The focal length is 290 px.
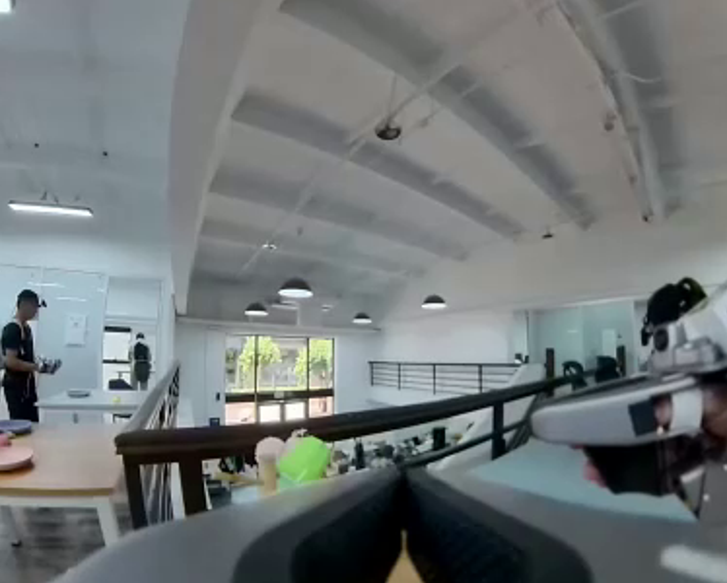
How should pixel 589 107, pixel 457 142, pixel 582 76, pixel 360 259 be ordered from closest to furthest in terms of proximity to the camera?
pixel 582 76 < pixel 589 107 < pixel 457 142 < pixel 360 259

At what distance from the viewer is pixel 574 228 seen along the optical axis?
489.6 centimetres

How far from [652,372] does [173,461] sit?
90.9 centimetres

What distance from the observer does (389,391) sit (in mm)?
6601

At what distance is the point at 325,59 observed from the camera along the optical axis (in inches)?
93.36

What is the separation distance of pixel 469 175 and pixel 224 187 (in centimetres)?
361.0

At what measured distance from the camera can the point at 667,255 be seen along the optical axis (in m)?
3.535

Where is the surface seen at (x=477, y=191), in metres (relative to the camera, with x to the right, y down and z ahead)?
(1.821, -1.673, 4.491)

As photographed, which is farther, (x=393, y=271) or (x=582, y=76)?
(x=393, y=271)

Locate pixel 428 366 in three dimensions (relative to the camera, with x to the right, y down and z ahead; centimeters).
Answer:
(148.9, 172.2, 646.1)

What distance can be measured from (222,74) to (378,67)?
2098 millimetres

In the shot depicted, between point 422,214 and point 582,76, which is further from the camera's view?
point 422,214

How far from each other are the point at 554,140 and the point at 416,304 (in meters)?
4.647

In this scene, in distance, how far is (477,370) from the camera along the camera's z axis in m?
5.866

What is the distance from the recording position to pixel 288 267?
674.7 cm

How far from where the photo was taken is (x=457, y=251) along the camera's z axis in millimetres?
6450

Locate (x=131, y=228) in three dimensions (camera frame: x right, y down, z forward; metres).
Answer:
(-3.940, -1.134, 4.376)

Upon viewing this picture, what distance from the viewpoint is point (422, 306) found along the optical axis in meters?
6.271

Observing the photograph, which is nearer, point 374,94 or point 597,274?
point 374,94

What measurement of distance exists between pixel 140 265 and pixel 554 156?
642.6 centimetres

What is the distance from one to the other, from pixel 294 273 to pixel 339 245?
129.4cm

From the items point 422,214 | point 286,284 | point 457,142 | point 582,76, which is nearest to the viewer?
point 582,76

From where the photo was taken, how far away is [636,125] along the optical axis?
205.8 centimetres
